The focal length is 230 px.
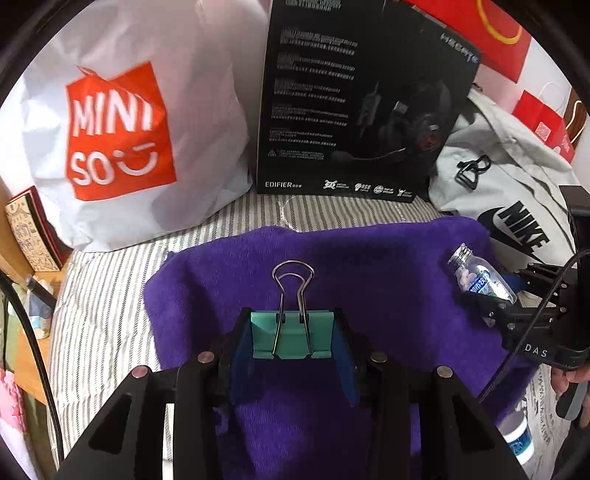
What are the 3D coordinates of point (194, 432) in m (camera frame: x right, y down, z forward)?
(-0.025, 0.045, 0.041)

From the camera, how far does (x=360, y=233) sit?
0.589 feet

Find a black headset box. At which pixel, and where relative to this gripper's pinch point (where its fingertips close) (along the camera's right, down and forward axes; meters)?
(353, 103), offset (0.055, -0.170, 0.032)

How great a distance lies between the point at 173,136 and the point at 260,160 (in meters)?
0.116

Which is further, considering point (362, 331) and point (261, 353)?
point (362, 331)

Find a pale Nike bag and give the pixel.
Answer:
[516, 206]

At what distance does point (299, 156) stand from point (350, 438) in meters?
0.244

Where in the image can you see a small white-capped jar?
(517, 438)

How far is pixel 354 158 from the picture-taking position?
0.700ft

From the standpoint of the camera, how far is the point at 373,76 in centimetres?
13.8

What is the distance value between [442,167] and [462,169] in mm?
29

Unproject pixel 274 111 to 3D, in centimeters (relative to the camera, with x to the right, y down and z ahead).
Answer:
(-1.5, -12.4, 16.5)

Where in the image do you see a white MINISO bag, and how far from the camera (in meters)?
(117,140), 0.084 meters

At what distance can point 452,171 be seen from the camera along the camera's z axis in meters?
0.222

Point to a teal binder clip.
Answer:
[291, 334]

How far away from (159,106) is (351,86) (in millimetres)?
152

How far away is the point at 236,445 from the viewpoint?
4.08 inches

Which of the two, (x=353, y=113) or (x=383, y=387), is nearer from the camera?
(x=383, y=387)

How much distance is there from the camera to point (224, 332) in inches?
5.87

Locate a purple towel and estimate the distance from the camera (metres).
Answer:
[369,265], 0.197 metres

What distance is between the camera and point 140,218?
147mm

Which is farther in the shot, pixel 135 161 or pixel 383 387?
pixel 135 161

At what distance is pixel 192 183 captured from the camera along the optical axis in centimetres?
15.3
